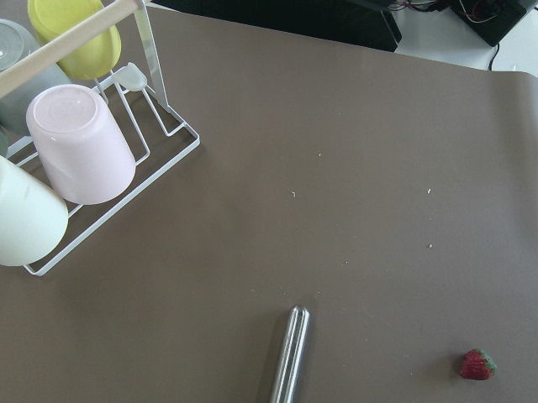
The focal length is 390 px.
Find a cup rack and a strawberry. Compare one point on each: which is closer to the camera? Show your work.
Cup rack: at (30, 66), depth ≈ 28.4 cm
Strawberry: at (479, 367), depth ≈ 41.6 cm
Compare the depths: 28.4 < 41.6
Answer: cup rack
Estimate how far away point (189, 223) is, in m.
0.442
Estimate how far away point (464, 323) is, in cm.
45.3
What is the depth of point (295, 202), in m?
0.468
